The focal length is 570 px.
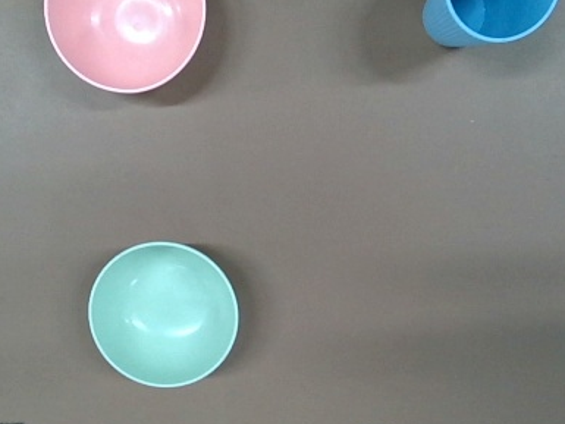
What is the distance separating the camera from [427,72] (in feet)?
1.739

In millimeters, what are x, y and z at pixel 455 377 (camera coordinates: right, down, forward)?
(168, 162, 561)

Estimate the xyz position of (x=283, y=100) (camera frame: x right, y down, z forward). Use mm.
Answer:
(0, -102, 528)

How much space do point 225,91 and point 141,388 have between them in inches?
11.91

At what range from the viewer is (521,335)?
1.833 feet

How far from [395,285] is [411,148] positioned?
0.129 metres

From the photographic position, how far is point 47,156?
52.7cm

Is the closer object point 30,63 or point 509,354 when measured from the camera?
point 30,63

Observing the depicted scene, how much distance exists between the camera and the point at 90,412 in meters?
0.556

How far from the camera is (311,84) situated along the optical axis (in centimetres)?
52.8

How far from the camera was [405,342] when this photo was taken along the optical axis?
21.89 inches

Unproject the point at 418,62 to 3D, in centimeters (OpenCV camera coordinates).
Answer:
(12.2, -13.5, 52.9)

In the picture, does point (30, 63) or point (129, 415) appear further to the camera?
point (129, 415)

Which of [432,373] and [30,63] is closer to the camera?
[30,63]

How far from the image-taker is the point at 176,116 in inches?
20.76

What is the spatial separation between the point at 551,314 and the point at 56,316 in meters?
0.480

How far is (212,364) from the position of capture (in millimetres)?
505

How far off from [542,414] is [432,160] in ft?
0.898

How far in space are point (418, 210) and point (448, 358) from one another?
0.486 ft

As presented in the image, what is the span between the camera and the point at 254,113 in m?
0.529

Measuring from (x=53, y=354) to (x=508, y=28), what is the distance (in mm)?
506
